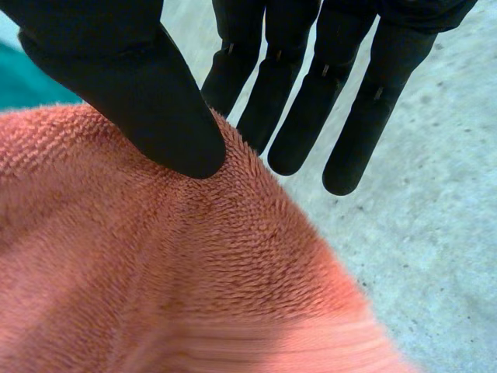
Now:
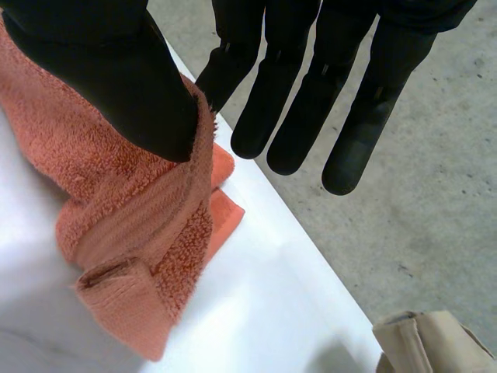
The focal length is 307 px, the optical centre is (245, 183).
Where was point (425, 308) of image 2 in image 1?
out of view
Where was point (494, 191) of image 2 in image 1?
out of view
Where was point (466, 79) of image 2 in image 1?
out of view
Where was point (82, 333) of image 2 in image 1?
out of view
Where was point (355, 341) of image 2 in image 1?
out of view
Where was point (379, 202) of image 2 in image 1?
[446, 293]
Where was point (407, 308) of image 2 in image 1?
out of view
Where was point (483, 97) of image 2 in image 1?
out of view
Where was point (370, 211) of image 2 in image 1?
[438, 307]
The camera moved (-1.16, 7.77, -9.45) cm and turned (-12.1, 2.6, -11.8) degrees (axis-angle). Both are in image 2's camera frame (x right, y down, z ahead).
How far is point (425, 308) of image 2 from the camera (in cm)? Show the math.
Match in image 1: out of view, so can't triangulate
Estimated depth ≈ 53.1 cm
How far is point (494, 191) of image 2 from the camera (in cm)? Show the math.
Match in image 1: out of view, so can't triangulate
Estimated depth ≈ 48.2 cm
